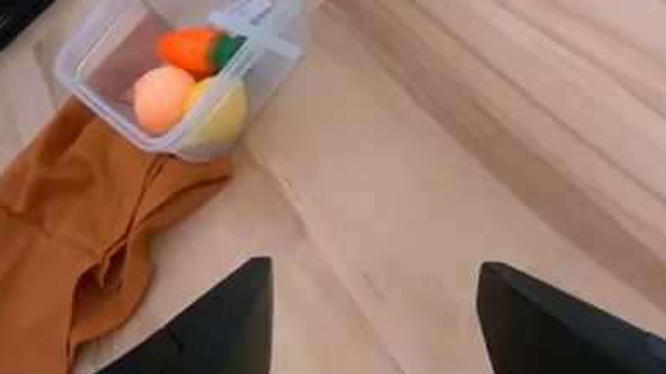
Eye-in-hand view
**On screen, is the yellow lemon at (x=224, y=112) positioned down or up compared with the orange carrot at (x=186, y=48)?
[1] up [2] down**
[2] down

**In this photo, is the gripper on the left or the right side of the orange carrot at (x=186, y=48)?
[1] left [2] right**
[2] right

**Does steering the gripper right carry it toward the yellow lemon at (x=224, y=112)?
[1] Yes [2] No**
[2] No

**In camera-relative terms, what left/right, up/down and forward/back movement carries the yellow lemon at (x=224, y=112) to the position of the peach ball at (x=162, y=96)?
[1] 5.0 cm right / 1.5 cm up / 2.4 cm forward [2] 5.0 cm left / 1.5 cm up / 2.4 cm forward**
[2] 5.0 cm left / 1.5 cm up / 2.4 cm forward

